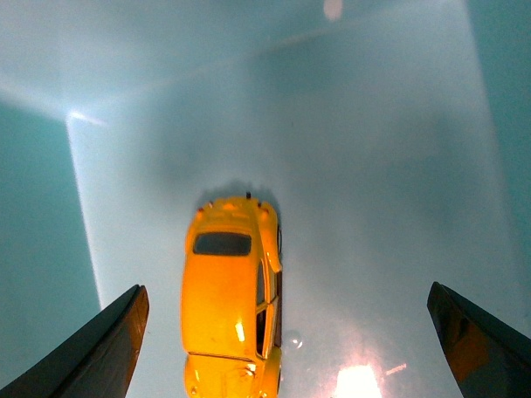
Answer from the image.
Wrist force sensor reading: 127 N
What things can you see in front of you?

I can see a yellow-orange toy car in a pale blue-green bin, with two dark gripper fingers at the edges.

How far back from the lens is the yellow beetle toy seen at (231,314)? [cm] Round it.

14 centimetres

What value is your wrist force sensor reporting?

My wrist force sensor is reporting 127 N.

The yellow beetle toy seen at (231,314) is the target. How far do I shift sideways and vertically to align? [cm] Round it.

left by 2 centimetres, then down by 4 centimetres

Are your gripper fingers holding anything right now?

No, they're empty.

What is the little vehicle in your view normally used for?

Playing with or displaying.

